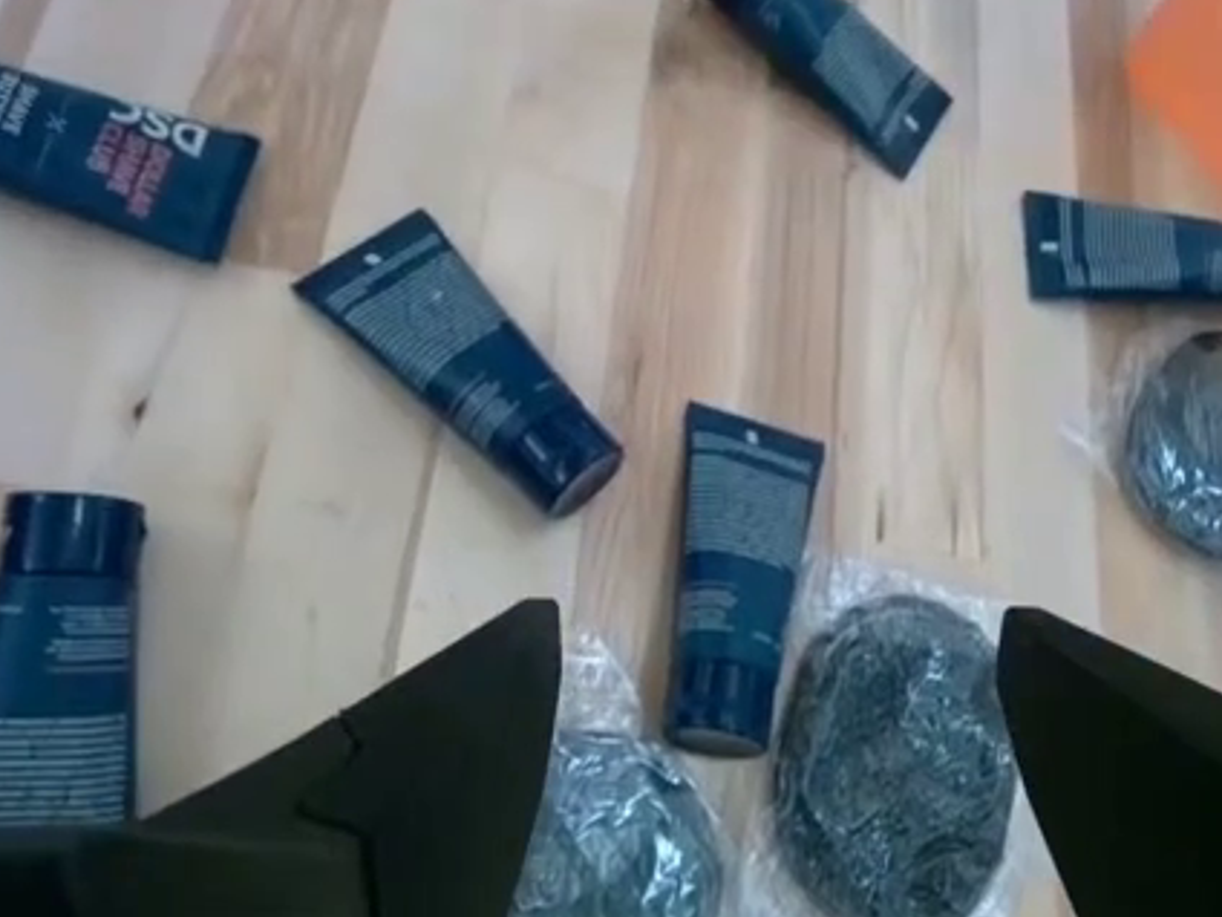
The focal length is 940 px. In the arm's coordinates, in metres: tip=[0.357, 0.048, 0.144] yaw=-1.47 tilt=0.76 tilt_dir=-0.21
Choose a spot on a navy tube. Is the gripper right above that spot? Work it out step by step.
Navy tube: at (119, 162)
Spot straight below the gripper: (569, 748)
Offset right in the picture ~ -0.133 m
Offset up in the picture ~ 0.148 m
Picture right, in the arm's axes = (cos(yaw), sin(yaw)) = (cos(-1.47), sin(-1.47)) = (0.101, -0.995)
Picture up, in the arm's axes = (-sin(yaw), cos(yaw)) = (0.995, 0.101)
Move = offset right * picture right + offset up * picture up = -0.133 * (0.101, -0.995) + 0.148 * (0.995, 0.101) = (0.134, 0.147) m
Target = tip + move = (0.357, 0.048) + (0.134, 0.147) = (0.491, 0.195) m
Distance to move = sqrt(0.134**2 + 0.147**2) = 0.199 m
Lined up (within 0.02 m)? 0.199 >= 0.02, so no
